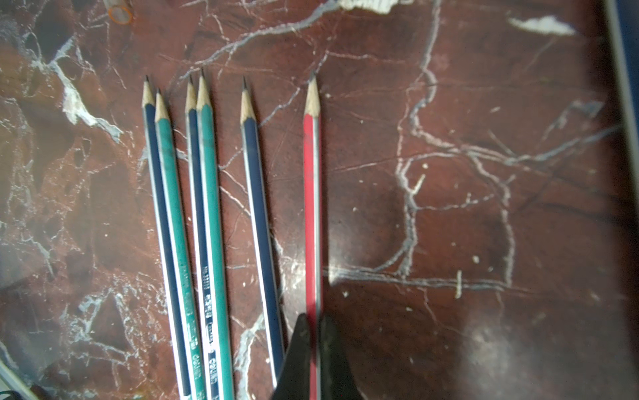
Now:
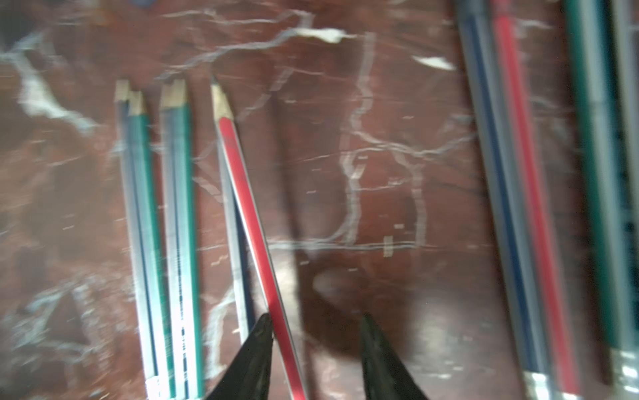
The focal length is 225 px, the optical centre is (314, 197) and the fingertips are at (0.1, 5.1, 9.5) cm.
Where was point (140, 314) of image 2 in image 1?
[173, 327]
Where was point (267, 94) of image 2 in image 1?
[300, 87]
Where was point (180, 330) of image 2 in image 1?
[210, 353]
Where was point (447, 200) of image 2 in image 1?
[556, 229]
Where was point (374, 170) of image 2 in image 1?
[443, 183]
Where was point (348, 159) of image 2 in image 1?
[407, 167]
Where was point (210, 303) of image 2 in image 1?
[240, 326]
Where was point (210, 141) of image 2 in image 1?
[237, 147]
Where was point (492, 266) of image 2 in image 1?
[628, 329]
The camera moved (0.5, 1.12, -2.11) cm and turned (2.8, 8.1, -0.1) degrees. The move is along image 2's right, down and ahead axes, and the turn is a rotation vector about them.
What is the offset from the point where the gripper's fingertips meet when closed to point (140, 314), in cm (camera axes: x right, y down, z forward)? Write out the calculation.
Same point in image 1: (173, 327)
Lens distortion: small
Corrected for the turn = (173, 327) rotated by (-2.8, -8.1, 0.1) degrees = (118, 358)
Parallax in y = 358 - 314 = 44 px
Pixels from centre = 358 - 197 = 161 px
Depth = (focal length * move down - pixels from centre * move ahead) / parallax = (225 * 1.12 - 161 * (-2.11)) / 44 = (252 - (-339.71)) / 44 = 591.71 / 44 = 13.4 cm
Right of the camera: about -10.3 cm
Down from the camera: about 6.6 cm
Offset = (right, down, depth) - fingertips = (-10.3, 6.6, 13.4) - (0.1, 5.1, 9.5) = (-10.4, 1.5, 3.9) cm
Is that point where the fingertips would close? no
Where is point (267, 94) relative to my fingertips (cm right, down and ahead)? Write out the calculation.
Same point in image 1: (300, 87)
Lens distortion: small
Corrected for the turn = (300, 87) rotated by (-2.8, -8.1, 0.1) degrees = (268, 98)
Parallax in y = 98 - 94 = 4 px, too small to triangulate
Estimated depth: about 11.6 cm
Right of the camera: about -2.4 cm
Down from the camera: about -4.9 cm
Offset = (right, down, depth) - fingertips = (-2.4, -4.9, 11.6) - (0.1, 5.1, 9.5) = (-2.5, -10.0, 2.1) cm
Is that point where the fingertips would close? no
